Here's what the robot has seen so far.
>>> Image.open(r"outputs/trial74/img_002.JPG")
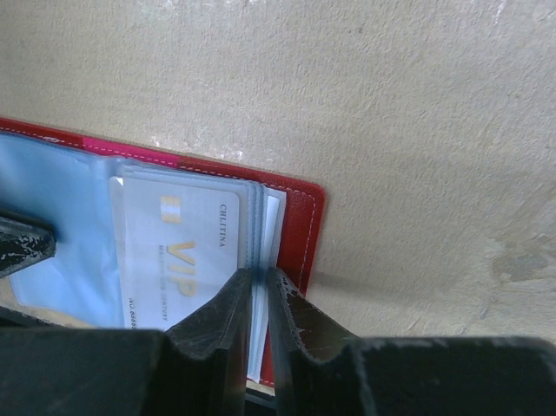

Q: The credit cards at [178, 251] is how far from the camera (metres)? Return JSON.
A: {"value_m": 0.156}
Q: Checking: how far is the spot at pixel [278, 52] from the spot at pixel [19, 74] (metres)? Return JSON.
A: {"value_m": 0.110}
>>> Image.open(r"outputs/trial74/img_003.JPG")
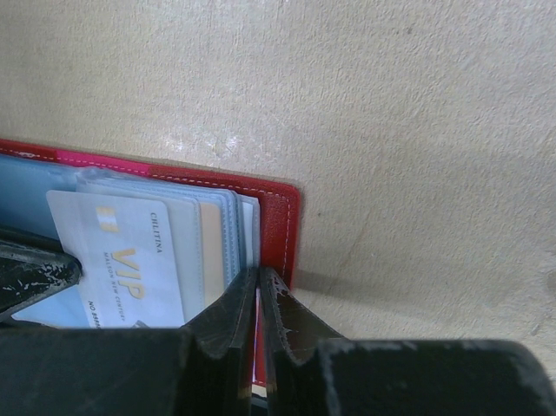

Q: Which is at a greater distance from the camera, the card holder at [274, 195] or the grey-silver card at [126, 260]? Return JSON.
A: {"value": "grey-silver card"}
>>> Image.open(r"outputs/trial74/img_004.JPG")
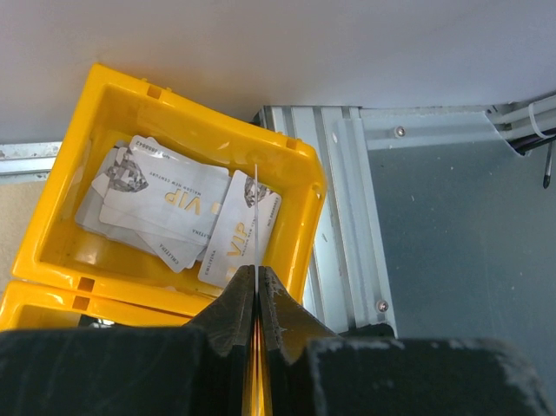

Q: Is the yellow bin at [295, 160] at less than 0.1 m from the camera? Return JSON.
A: {"value": false}
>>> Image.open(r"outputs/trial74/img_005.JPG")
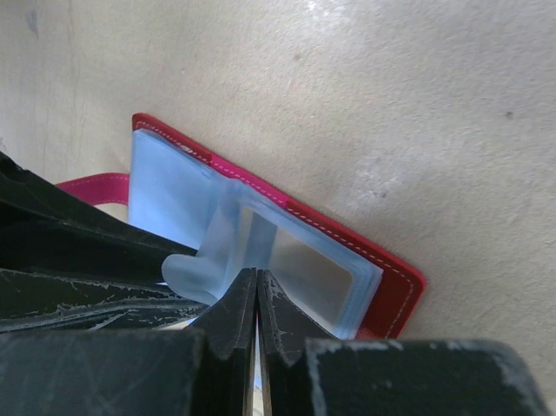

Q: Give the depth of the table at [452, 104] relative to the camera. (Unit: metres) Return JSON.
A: {"value_m": 0.108}
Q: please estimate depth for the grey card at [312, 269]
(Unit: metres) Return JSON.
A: {"value_m": 0.146}
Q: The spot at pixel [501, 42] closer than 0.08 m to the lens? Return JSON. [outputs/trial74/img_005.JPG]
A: {"value": false}
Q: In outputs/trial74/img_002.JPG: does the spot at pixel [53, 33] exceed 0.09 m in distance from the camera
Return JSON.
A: {"value": true}
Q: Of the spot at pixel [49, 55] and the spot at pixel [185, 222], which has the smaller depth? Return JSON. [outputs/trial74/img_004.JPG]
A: {"value": "spot at pixel [49, 55]"}
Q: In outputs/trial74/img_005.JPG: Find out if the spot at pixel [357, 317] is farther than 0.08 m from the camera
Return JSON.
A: {"value": true}
